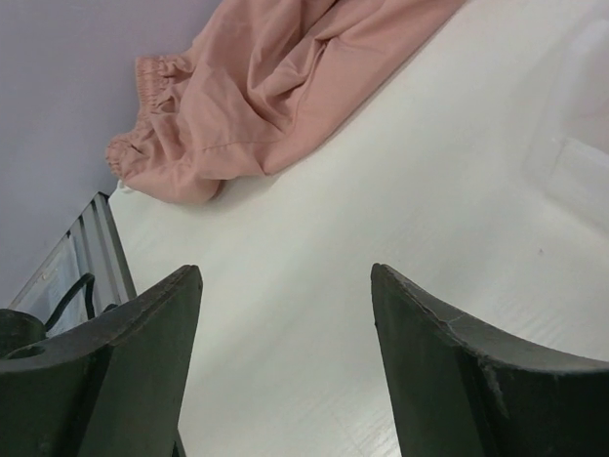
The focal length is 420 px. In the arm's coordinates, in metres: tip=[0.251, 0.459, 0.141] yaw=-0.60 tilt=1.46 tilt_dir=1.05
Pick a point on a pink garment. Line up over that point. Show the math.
Pink garment: at (297, 51)
Spot straight below the gripper: (418, 349)
Gap right in the picture ~ -0.052 m
Gap up in the picture ~ 0.264 m
Picture right, in the arm's axes = (cos(yaw), sin(yaw)) = (cos(-0.60), sin(-0.60)) = (0.825, -0.565)
Picture up, in the arm's axes = (-sin(yaw), cos(yaw)) = (0.565, 0.825)
Move = gap right * picture right + gap up * picture up = -0.052 * (0.825, -0.565) + 0.264 * (0.565, 0.825) = (0.106, 0.247) m
Target = tip + move = (0.251, 0.459) + (0.106, 0.247) = (0.357, 0.706) m
Length of the move = sqrt(0.106**2 + 0.247**2) = 0.269 m
Lined up before moving (within 0.02 m)? 0.269 >= 0.02, so no
